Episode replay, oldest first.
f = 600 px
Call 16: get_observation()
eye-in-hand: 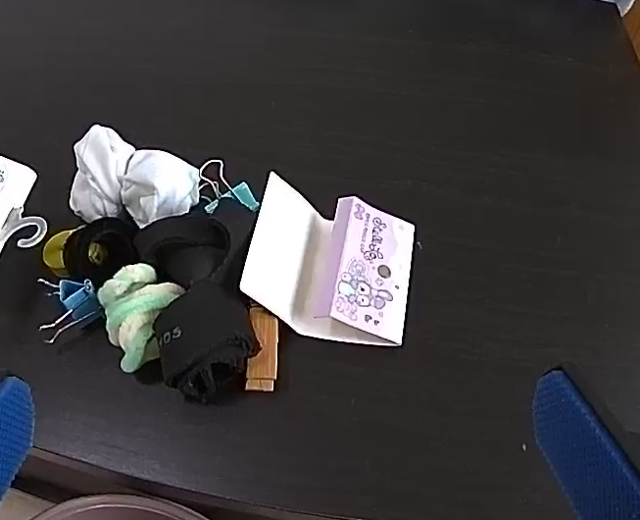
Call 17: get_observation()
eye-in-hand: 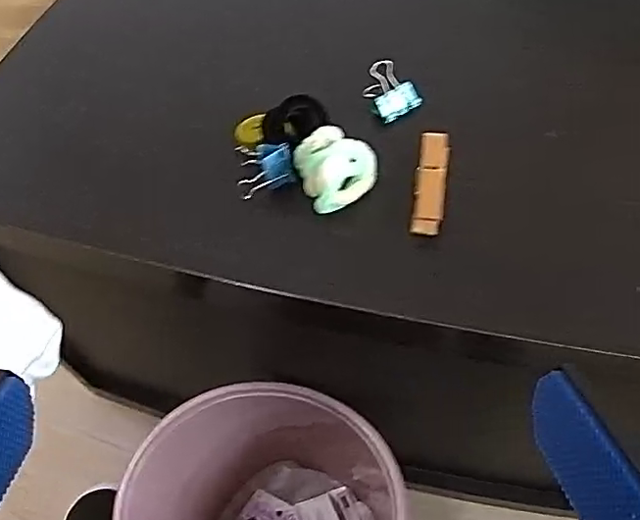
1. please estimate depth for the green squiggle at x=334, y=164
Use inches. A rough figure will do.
Roughly 12 in.
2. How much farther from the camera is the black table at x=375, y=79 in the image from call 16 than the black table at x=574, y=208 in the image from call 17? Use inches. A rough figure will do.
2 in.
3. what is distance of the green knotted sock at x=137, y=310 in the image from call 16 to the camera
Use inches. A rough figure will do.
Roughly 9 in.
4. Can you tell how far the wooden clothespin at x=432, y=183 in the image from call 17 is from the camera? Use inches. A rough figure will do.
Roughly 12 in.
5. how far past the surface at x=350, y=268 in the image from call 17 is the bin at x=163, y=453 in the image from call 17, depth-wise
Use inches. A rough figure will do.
Roughly 6 in.
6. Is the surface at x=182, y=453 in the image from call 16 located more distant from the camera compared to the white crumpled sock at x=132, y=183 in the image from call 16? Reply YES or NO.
NO.
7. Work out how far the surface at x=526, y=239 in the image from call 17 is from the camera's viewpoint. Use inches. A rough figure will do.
Roughly 11 in.
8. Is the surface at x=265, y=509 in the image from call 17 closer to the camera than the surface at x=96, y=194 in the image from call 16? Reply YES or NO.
NO.
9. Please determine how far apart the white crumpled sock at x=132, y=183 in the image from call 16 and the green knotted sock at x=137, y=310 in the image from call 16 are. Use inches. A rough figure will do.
Roughly 3 in.
